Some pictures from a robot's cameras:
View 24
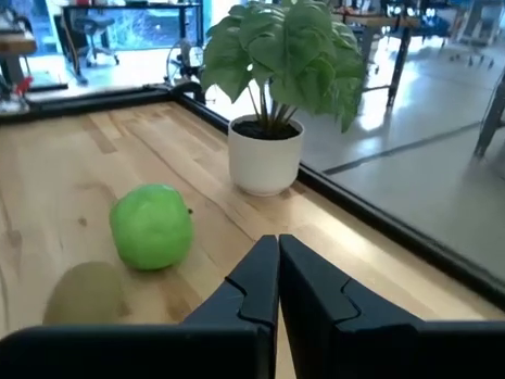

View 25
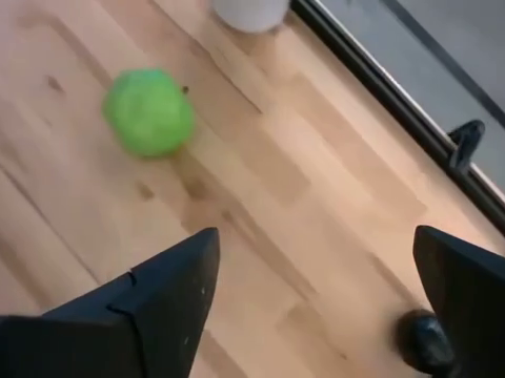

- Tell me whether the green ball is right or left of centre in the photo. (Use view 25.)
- left
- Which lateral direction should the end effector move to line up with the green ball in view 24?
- left
